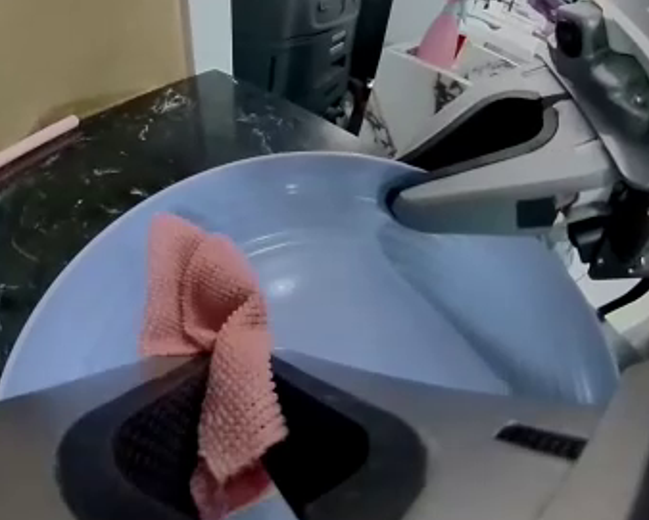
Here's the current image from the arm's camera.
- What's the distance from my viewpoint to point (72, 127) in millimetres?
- 170 mm
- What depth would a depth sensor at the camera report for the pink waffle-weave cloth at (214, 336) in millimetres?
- 102 mm
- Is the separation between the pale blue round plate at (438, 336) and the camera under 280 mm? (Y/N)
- Y
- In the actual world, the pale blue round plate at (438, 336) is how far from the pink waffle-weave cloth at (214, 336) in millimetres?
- 114 mm
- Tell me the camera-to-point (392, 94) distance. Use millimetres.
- 592 mm
